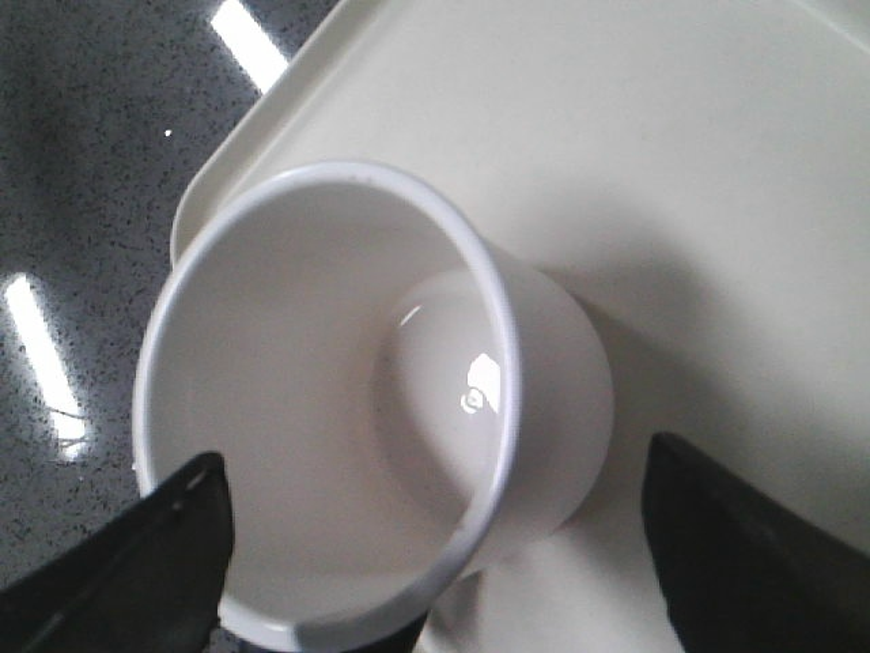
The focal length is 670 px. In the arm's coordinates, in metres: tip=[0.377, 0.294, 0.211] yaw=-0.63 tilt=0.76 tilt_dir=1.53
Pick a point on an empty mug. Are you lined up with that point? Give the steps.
Empty mug: at (340, 450)
Spot straight below the gripper: (547, 490)
Gap right in the image ≈ -0.067 m
Gap up in the image ≈ 0.012 m
Image right, in the arm's axes = (cos(yaw), sin(yaw)) = (cos(-0.63), sin(-0.63)) = (0.808, -0.589)
Image up, in the arm's axes = (-sin(yaw), cos(yaw)) = (0.589, 0.808)
Move = gap right × image right + gap up × image up = -0.067 × (0.808, -0.589) + 0.012 × (0.589, 0.808) = (-0.047, 0.049) m
Goal = tip + move = (0.377, 0.294) + (-0.047, 0.049) = (0.330, 0.343) m
Distance to move = √((-0.047)² + 0.049²) = 0.068 m
Lined up (within 0.02 m)? 0.068 ≥ 0.02, so no
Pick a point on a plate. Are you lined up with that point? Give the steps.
Plate: at (679, 162)
Spot straight below the gripper: (547, 490)
Gap right in the image ≈ 0.035 m
Gap up in the image ≈ 0.090 m
Image right, in the arm's axes = (cos(yaw), sin(yaw)) = (cos(-0.63), sin(-0.63)) = (0.808, -0.589)
Image up, in the arm's axes = (-sin(yaw), cos(yaw)) = (0.589, 0.808)
Move = gap right × image right + gap up × image up = 0.035 × (0.808, -0.589) + 0.090 × (0.589, 0.808) = (0.081, 0.052) m
Goal = tip + move = (0.377, 0.294) + (0.081, 0.052) = (0.458, 0.346) m
Distance to move = √(0.081² + 0.052²) = 0.096 m
Lined up (within 0.02 m)? 0.096 ≥ 0.02, so no
